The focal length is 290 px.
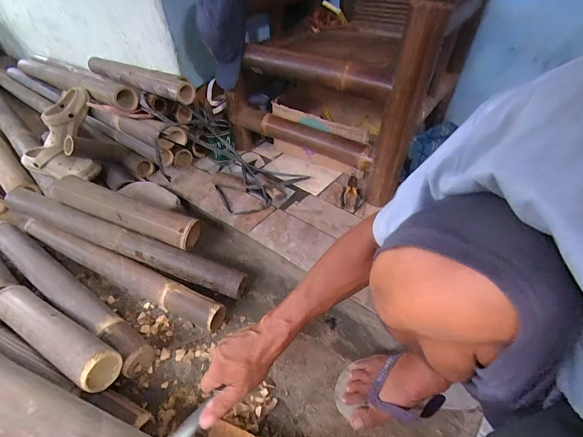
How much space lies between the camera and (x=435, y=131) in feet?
3.322

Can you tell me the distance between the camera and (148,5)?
31.20 inches

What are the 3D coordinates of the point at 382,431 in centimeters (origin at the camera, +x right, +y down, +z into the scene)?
(15.7, 36.5, 49.3)

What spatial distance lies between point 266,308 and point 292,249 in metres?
0.157

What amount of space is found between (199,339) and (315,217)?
41.1cm

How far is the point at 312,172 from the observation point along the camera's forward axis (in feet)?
3.047

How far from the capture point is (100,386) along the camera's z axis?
48.2cm

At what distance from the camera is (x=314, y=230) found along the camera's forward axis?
0.761 meters

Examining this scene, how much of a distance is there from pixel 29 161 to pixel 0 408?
701 millimetres

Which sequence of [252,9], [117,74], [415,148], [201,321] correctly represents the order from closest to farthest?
[201,321], [252,9], [117,74], [415,148]

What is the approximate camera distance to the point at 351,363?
55.4 cm

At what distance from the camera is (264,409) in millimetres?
512

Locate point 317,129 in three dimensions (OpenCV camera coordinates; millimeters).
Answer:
(77, -260, 840)

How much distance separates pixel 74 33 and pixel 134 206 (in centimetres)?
95.4

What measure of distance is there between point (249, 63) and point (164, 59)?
0.979ft

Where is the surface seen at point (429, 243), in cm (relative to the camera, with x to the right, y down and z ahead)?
(9.2, 1.7, 19.0)

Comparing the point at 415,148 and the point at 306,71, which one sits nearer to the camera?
the point at 306,71

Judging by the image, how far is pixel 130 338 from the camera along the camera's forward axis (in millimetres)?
552

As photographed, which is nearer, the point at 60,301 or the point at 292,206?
the point at 60,301

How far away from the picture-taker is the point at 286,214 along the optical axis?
80.0 cm

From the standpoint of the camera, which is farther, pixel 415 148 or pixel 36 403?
pixel 415 148

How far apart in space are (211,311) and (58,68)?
115.7 cm

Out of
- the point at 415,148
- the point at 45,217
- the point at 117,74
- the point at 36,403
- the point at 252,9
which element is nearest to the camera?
the point at 36,403
